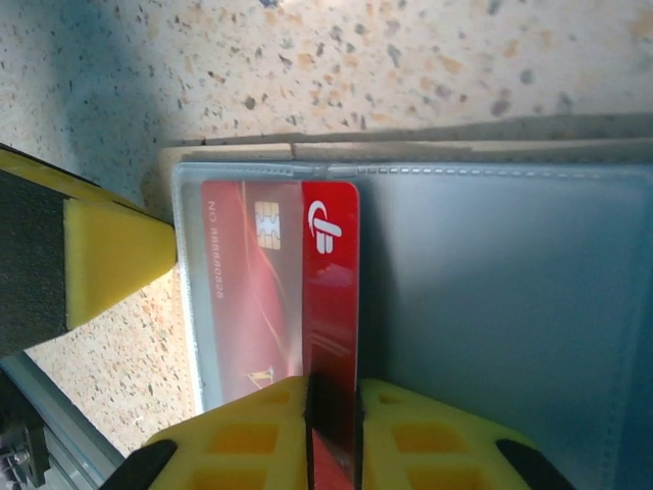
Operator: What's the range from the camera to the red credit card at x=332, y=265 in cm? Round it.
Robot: It's roughly 8 cm from the lens.
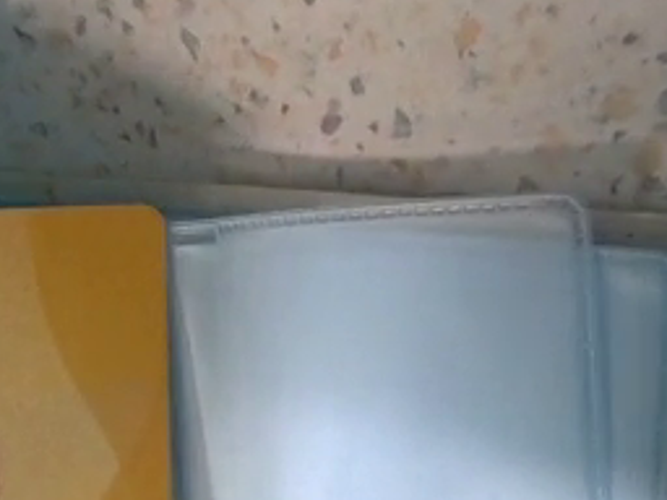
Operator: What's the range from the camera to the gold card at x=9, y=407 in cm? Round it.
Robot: It's roughly 13 cm from the lens.
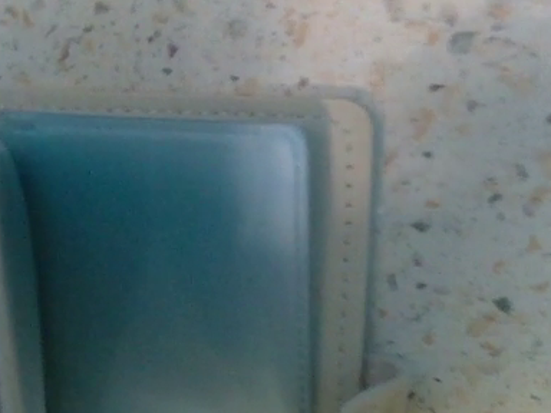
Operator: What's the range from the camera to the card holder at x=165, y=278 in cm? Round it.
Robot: It's roughly 9 cm from the lens.
